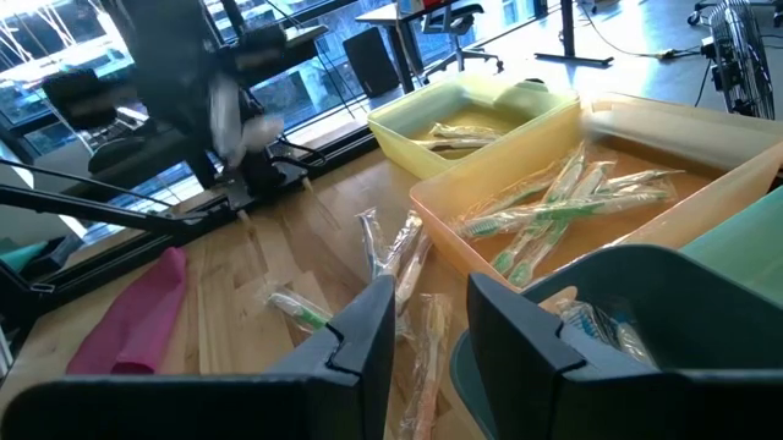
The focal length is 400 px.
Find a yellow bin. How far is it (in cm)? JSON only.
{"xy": [471, 99], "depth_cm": 64.7}
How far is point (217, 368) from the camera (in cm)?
36.2
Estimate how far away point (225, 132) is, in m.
0.335
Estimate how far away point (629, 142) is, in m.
0.427
